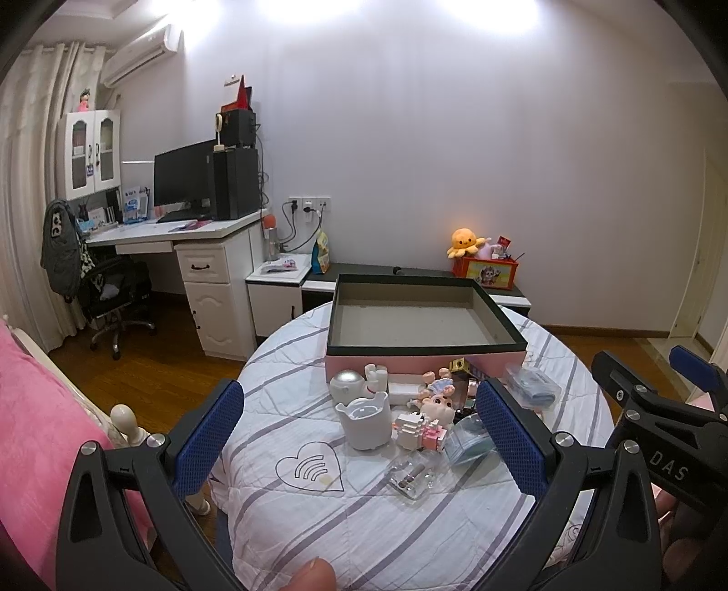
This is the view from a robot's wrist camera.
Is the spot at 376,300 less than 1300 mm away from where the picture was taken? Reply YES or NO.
YES
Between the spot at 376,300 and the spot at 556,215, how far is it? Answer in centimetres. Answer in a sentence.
A straight line from the spot at 556,215 to the spot at 376,300 would be 153.4 cm long.
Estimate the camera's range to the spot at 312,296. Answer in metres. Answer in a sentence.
The camera sees the spot at 312,296 at a depth of 1.383 m.
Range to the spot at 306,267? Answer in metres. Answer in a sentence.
The spot at 306,267 appears at a camera distance of 1.465 m.
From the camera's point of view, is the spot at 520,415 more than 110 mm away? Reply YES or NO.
NO
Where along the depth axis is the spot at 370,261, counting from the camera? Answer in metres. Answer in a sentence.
The camera sees the spot at 370,261 at a depth of 1.648 m.
